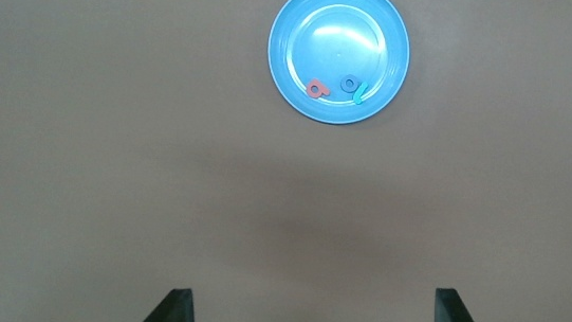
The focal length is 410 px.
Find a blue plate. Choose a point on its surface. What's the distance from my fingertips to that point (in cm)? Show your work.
Where the fingertips would meet: pixel (315, 297), depth ≈ 16.4 cm
Blue plate: pixel (338, 11), depth ≈ 57.9 cm
Forward = object depth - fingertip depth = 57.9 - 16.4 = 41.5 cm
Right of the fingertips ≈ 0.6 cm
Down from the fingertips ≈ -24.7 cm
Total distance = √(forward² + right² + down²) = √(41.5² + 0.6² + (-24.7)²) = 48.3 cm
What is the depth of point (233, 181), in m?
0.63
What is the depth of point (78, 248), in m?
0.65
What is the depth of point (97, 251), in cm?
65.0
